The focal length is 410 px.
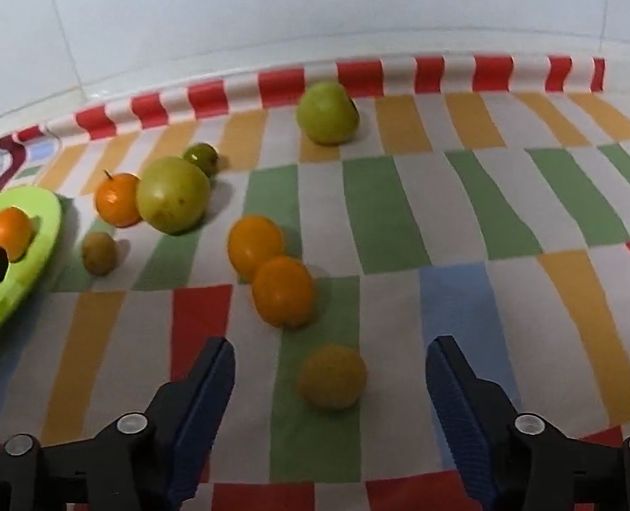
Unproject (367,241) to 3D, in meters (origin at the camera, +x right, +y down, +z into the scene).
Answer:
(0.031, -0.008, 0.239)

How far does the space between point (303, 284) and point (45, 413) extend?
0.159 metres

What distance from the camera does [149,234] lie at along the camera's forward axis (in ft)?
0.883

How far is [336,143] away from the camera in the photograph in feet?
1.049

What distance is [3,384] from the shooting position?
0.188m

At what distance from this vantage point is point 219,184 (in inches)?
11.82

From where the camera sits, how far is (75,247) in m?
0.270

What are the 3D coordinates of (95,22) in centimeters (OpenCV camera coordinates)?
(-22.7, -23.3, 32.7)

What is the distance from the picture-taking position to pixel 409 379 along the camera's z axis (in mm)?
174

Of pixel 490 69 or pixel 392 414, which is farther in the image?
pixel 490 69

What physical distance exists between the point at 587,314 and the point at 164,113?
0.404 metres

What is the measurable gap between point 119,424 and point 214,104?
14.31 inches

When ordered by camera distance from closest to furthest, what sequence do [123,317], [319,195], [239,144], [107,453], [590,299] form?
[107,453] < [590,299] < [123,317] < [319,195] < [239,144]

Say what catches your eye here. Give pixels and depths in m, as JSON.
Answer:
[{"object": "small yellow fruit", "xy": [332, 377], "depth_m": 0.158}, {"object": "green fruit", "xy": [327, 112], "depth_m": 0.294}]

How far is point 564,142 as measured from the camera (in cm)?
29.1

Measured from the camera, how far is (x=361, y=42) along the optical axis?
0.356m

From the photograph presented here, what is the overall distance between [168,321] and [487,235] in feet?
0.620

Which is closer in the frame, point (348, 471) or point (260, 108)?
point (348, 471)
